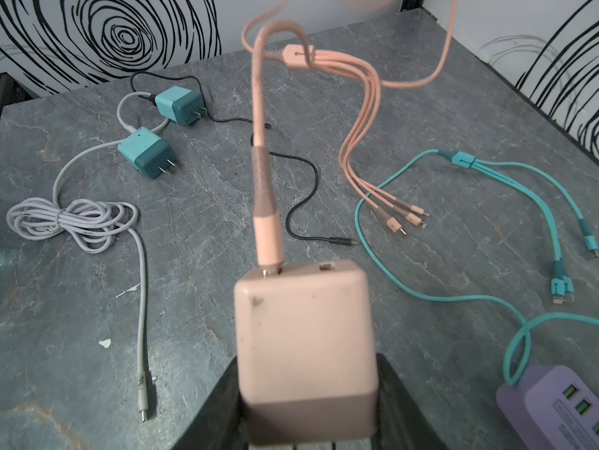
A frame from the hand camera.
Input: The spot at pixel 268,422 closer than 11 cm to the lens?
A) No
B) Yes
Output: B
